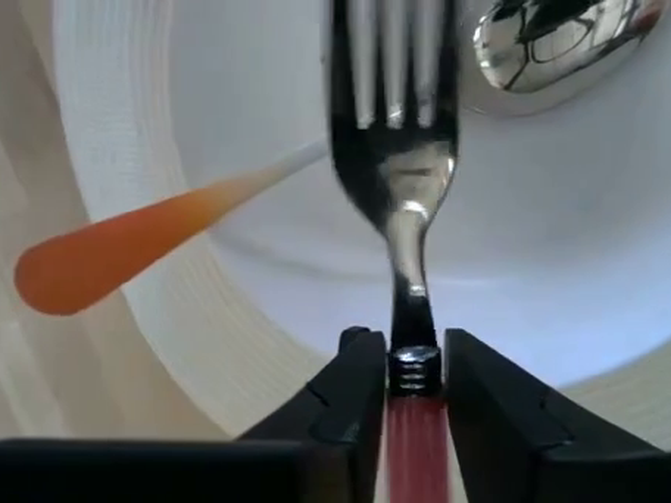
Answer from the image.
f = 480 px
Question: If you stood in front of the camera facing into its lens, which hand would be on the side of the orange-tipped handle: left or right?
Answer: Right

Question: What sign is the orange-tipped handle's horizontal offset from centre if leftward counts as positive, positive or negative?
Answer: Positive

